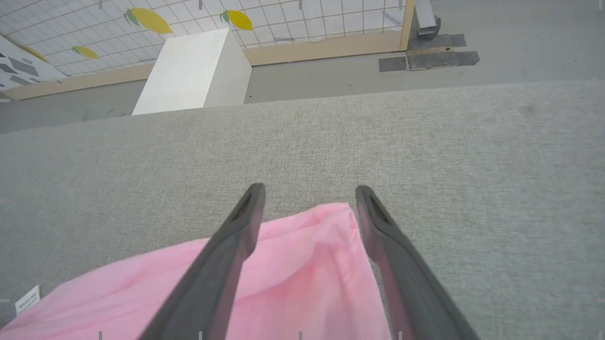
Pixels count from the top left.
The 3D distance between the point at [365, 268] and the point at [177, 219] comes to 14 cm.
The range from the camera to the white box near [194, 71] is 60 cm.
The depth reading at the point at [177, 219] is 18 cm.
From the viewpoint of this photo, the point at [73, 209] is 21 cm away.
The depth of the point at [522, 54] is 56 cm.
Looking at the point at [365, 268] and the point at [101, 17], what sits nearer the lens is the point at [365, 268].
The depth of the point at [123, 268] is 16 cm.
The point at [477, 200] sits 14 cm from the camera.
